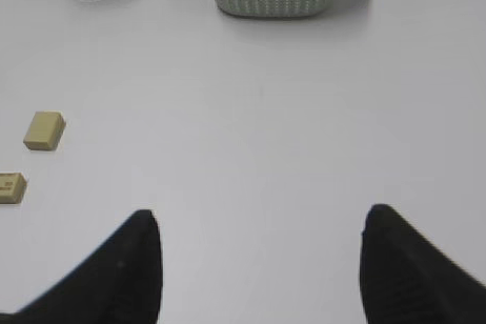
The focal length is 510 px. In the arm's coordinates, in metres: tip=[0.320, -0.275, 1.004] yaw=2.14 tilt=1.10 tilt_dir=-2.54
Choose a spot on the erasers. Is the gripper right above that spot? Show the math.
Erasers: pixel (43, 130)
Spot straight below the gripper: below the image
Error right in the image ≈ -0.186 m
Error up in the image ≈ 0.216 m
Image right, in the arm's axes = (cos(yaw), sin(yaw)) = (cos(2.14), sin(2.14)) = (-0.539, 0.842)
Image up, in the arm's axes = (-sin(yaw), cos(yaw)) = (-0.842, -0.539)
Move = error right · image right + error up · image up = -0.186 · (-0.539, 0.842) + 0.216 · (-0.842, -0.539) = (-0.082, -0.273) m
Target = tip + move = (0.320, -0.275) + (-0.082, -0.273) = (0.238, -0.548) m
Distance to move = √((-0.082)² + (-0.273)²) = 0.285 m
Lined up (within 0.02 m)? 0.285 ≥ 0.02, so no
